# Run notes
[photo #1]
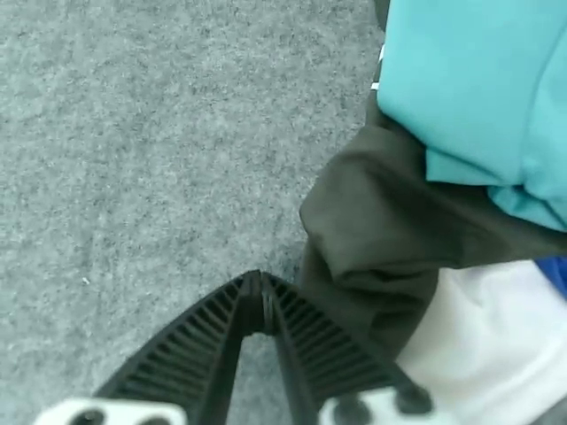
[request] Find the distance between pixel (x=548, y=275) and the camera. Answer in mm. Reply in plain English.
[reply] Pixel (x=548, y=275) is at a depth of 138 mm.
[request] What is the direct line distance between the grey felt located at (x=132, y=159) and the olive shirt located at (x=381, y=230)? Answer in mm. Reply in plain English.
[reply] A straight line from the grey felt located at (x=132, y=159) to the olive shirt located at (x=381, y=230) would be 121 mm long.
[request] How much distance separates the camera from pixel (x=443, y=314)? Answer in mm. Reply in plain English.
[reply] The distance between the lens and pixel (x=443, y=314) is 147 mm.
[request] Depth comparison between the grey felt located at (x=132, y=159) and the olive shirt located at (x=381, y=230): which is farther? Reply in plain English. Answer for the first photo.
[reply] Measured from the camera, the farther of the grey felt located at (x=132, y=159) and the olive shirt located at (x=381, y=230) is the grey felt.
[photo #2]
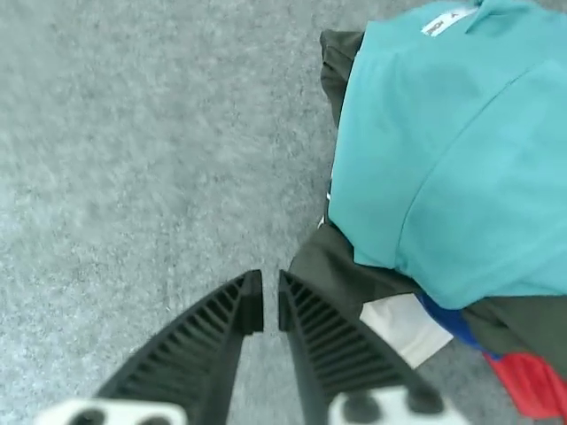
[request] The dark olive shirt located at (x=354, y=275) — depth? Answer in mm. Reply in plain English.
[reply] From where the picture was taken, the dark olive shirt located at (x=354, y=275) is about 254 mm away.
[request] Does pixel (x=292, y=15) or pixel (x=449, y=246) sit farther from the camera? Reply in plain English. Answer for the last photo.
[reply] Of pixel (x=292, y=15) and pixel (x=449, y=246), the more remote from the camera is pixel (x=292, y=15).
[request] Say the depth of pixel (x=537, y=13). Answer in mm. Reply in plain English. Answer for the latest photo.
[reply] Measured from the camera, pixel (x=537, y=13) is 239 mm away.
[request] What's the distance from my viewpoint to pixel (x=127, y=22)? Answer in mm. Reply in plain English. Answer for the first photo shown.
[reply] Judging by eye, pixel (x=127, y=22) is 218 mm from the camera.
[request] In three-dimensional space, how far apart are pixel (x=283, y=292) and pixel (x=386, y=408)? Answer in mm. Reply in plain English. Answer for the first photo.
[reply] Straight-line distance, pixel (x=283, y=292) to pixel (x=386, y=408): 52 mm.
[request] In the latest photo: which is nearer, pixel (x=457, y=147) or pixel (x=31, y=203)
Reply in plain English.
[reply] When pixel (x=457, y=147) and pixel (x=31, y=203) are compared by distance to the camera, the closer is pixel (x=457, y=147).
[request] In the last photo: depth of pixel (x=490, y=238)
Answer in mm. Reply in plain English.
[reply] The distance between the camera and pixel (x=490, y=238) comes out to 223 mm.
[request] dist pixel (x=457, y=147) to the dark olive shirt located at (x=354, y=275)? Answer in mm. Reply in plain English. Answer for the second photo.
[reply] A straight line from pixel (x=457, y=147) to the dark olive shirt located at (x=354, y=275) would be 97 mm long.
